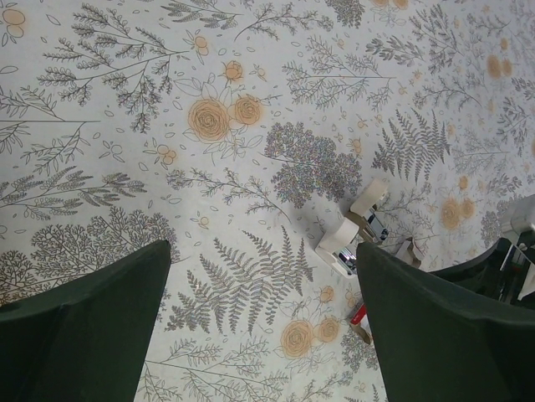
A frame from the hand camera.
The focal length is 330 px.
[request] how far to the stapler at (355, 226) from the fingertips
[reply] I estimate 0.160 metres.
